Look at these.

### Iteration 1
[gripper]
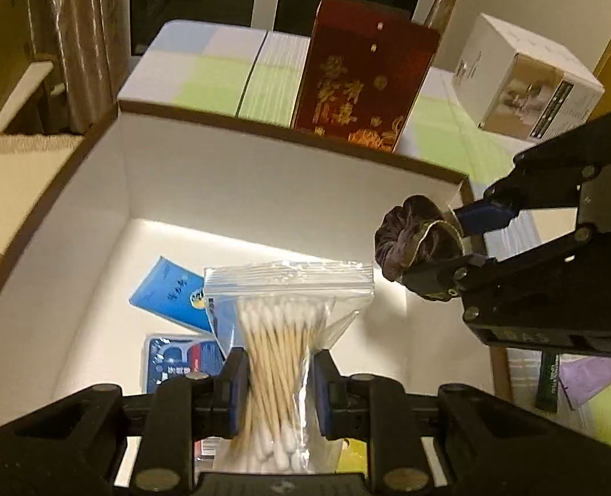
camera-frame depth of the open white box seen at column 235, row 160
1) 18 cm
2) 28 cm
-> 2

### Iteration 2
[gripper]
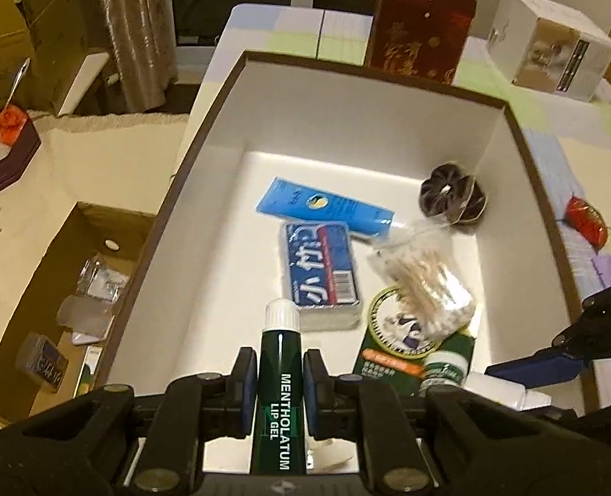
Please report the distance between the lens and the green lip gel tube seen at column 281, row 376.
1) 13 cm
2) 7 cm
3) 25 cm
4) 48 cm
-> 1
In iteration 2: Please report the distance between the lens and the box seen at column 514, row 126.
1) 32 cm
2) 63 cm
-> 1

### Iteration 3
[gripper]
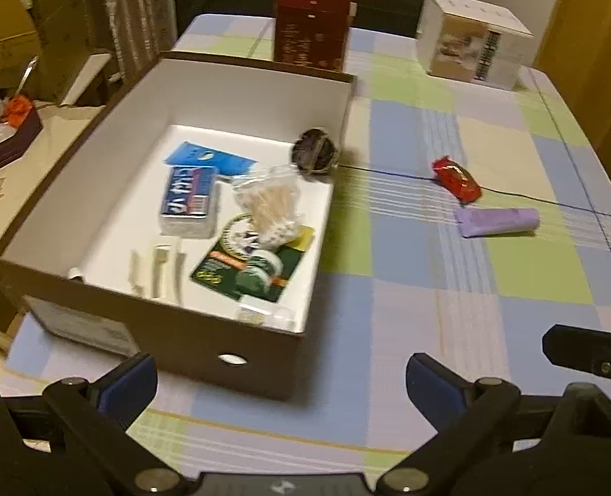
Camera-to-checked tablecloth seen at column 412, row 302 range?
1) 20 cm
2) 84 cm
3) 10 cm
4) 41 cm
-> 4
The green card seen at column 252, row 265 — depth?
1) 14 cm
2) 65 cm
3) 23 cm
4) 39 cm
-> 4

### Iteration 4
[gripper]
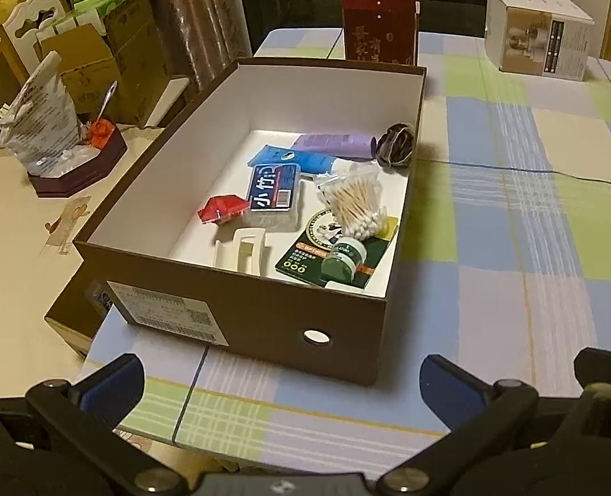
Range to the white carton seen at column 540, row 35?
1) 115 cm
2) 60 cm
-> 2
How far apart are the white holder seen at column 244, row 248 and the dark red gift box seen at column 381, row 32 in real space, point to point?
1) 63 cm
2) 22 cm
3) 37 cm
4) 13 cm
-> 3
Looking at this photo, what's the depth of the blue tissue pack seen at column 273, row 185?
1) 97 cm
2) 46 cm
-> 2
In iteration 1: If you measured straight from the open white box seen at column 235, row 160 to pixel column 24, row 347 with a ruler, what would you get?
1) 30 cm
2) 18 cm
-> 2
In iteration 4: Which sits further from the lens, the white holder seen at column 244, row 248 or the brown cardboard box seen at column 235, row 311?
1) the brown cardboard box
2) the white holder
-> 2
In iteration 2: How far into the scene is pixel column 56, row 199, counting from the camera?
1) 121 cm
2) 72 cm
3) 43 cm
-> 2
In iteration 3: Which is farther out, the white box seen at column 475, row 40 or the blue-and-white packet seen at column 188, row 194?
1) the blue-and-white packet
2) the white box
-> 2
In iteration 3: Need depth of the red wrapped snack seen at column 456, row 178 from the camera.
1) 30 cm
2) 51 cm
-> 2
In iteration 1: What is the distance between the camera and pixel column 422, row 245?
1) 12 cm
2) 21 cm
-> 2
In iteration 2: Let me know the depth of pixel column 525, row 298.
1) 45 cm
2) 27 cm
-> 2
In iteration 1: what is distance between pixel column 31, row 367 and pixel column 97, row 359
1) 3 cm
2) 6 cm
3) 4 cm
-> 2
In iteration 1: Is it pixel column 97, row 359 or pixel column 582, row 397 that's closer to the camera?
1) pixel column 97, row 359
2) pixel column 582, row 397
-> 1
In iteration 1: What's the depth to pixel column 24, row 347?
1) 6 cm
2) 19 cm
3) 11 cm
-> 2
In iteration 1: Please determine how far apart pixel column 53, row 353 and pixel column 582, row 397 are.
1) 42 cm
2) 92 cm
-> 1
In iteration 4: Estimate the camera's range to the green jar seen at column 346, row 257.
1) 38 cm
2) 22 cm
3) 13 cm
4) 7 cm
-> 1
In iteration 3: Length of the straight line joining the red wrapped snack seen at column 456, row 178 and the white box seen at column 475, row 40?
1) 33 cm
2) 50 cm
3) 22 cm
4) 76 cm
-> 1
